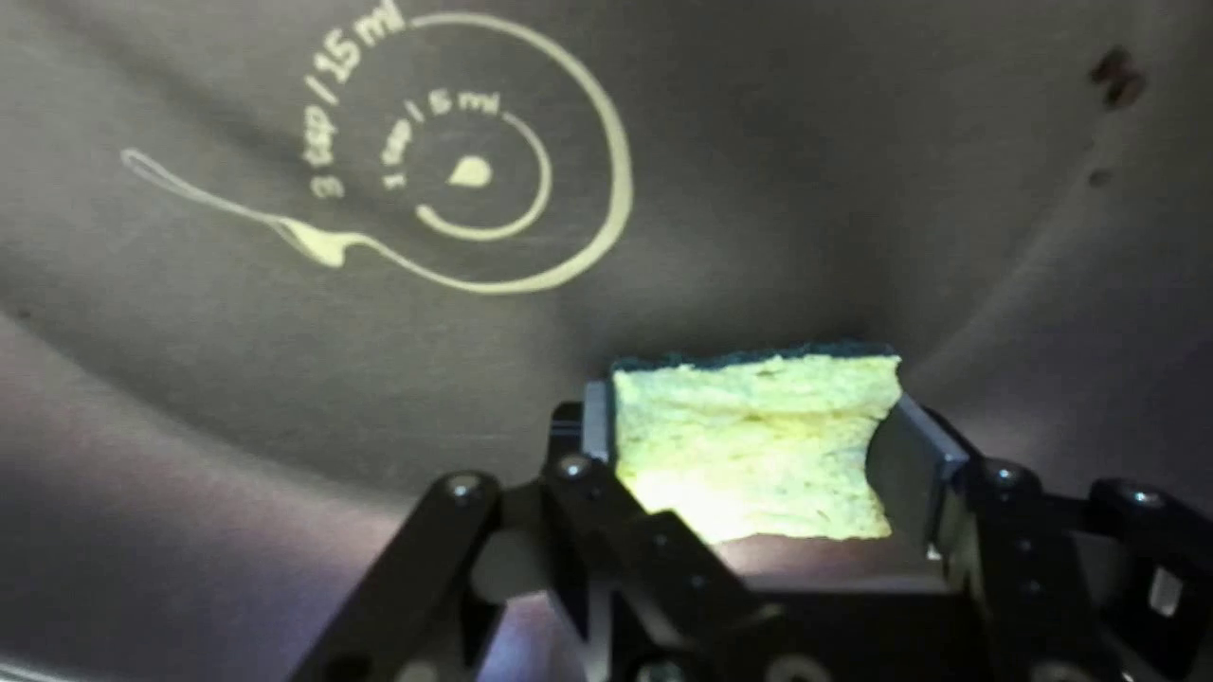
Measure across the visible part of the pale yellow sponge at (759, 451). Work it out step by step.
Actual size ≈ 4.1 cm
Edges: (755, 361), (763, 534)
Size in pixels = sqrt((763 - 755)^2 + (534 - 361)^2) = 173 px
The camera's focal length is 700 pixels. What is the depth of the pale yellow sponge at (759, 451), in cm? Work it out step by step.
Depth = focal length * actual size / size in pixels = 700 * 4.1 / 173 = 16.6 cm
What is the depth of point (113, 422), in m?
0.163
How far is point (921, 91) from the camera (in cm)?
12.0
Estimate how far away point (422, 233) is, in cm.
14.1
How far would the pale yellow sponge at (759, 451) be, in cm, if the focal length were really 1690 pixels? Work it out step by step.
Depth = focal length * actual size / size in pixels = 1690 * 4.1 / 173 = 40.1 cm
